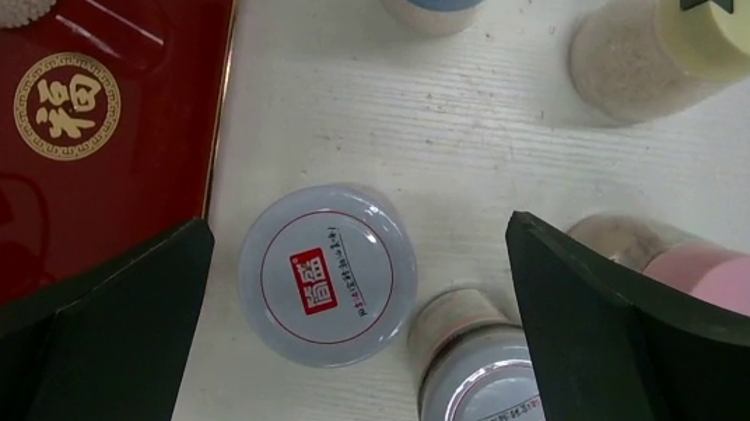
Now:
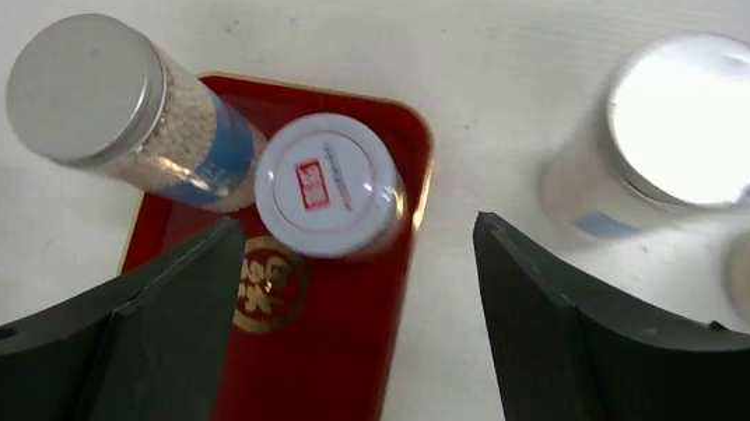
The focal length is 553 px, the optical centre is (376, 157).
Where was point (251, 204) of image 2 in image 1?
[44, 15]
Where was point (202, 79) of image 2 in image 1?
out of view
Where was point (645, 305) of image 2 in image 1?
on the gripper
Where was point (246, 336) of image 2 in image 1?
[54, 164]
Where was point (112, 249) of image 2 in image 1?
out of view
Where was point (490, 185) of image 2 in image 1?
out of view
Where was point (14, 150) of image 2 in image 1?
out of view
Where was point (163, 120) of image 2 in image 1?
out of view
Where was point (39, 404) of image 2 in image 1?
on the gripper
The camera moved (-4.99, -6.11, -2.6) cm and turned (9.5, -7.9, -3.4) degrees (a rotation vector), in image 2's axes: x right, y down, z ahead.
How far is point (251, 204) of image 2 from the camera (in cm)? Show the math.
Match in image 1: (44, 15)
Lens distortion: small
Corrected for the turn = (44, 15) rotated by (-9.5, 7.9, 3.4) degrees = (154, 100)
Disparity in y = 100 - 204 = -104 px
Pixels from centre = 100 - 157 = -57 px
Depth = (focal length · move down - pixels from centre · move ahead) / disparity = (553 · (-6.11) - (-57) · (-2.6)) / (-104) = (-3378.83 - 148.2) / (-104) = -3527.03 / (-104) = 33.9 cm
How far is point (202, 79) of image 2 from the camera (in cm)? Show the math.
Match in image 1: out of view, so can't triangulate
Depth by eye ≈ 34.1 cm
